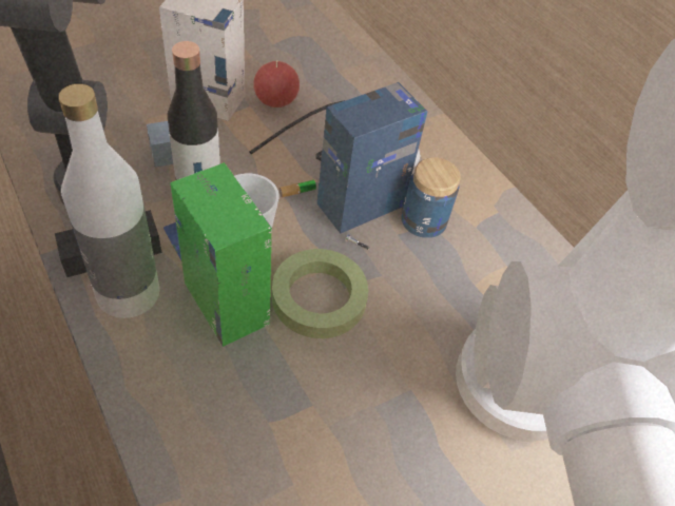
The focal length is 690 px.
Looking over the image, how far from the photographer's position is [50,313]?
65.60 inches

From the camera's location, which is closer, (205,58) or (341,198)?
(341,198)

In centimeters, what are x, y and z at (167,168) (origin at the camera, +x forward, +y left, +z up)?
(95.9, 23.9, 11.9)

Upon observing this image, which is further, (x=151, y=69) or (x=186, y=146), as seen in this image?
(x=151, y=69)

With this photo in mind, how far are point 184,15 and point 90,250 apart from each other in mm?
374

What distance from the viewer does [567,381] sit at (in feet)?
1.499

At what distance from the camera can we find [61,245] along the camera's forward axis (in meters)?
0.818

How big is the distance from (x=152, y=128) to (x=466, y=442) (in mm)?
577

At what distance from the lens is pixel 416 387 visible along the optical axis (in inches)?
30.95

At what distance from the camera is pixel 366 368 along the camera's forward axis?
0.795 meters

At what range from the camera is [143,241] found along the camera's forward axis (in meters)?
0.734

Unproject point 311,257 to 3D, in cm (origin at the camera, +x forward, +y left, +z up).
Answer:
(85.5, 3.2, -0.6)

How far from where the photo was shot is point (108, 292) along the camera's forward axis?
76.4cm

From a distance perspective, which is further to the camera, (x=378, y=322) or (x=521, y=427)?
(x=378, y=322)

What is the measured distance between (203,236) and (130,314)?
0.194 metres

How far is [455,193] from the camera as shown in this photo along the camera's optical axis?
869mm

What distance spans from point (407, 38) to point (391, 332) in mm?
1879

